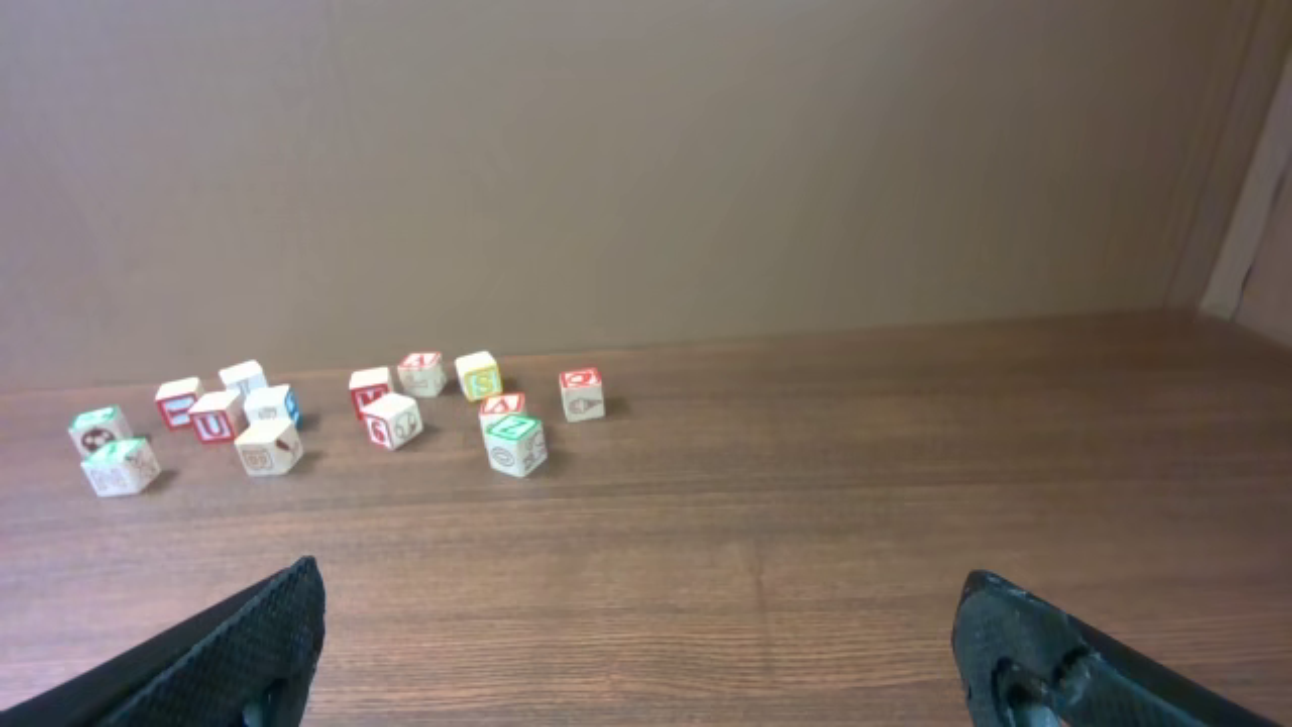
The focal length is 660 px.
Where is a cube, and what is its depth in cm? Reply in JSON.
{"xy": [267, 445], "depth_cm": 46.5}
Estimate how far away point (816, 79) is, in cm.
53.3
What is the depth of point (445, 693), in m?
0.30
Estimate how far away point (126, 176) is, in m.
0.57
